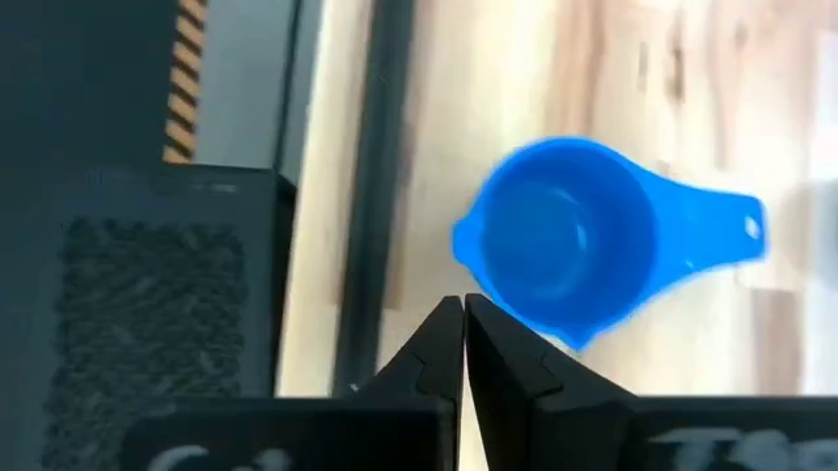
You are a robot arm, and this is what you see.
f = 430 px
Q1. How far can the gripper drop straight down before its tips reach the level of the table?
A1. approximately 10.0 centimetres

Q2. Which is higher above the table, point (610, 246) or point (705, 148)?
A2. point (610, 246)

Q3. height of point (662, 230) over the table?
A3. approximately 4.7 centimetres

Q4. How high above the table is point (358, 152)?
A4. approximately 1.5 centimetres

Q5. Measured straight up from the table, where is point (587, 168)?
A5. approximately 3.8 centimetres

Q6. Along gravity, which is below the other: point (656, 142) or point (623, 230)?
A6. point (656, 142)

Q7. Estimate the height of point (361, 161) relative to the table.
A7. approximately 1.6 centimetres

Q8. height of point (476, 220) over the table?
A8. approximately 4.9 centimetres

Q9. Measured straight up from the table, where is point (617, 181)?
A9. approximately 4.1 centimetres

